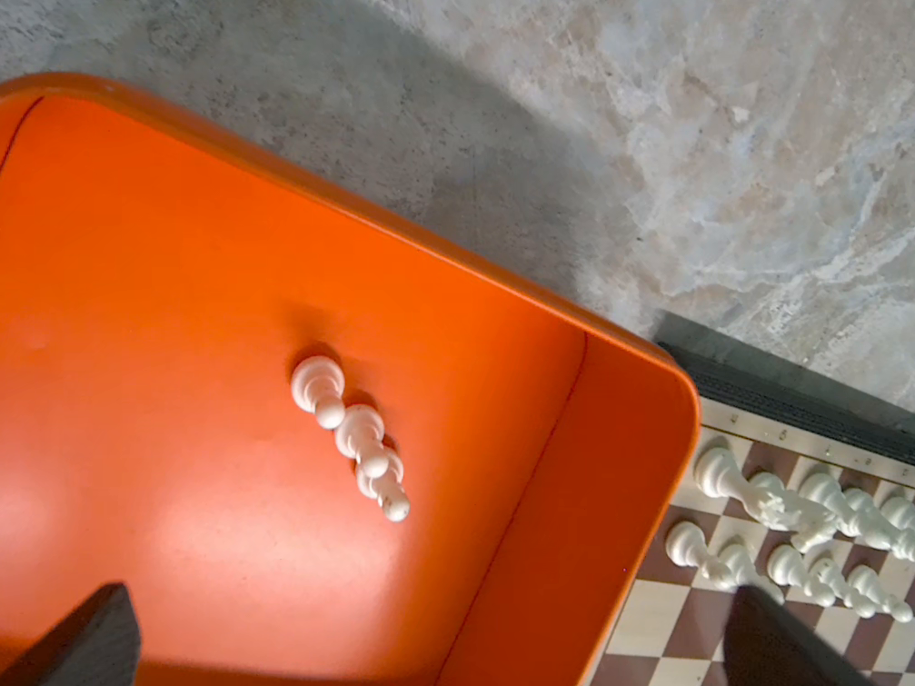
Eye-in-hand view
If the camera rolled a full turn around its lens axis, which side of the image would the orange tray at (69,438) be on, right or left? left
If the camera had to dodge the orange tray at (69,438), which way should it dodge, right or left? right
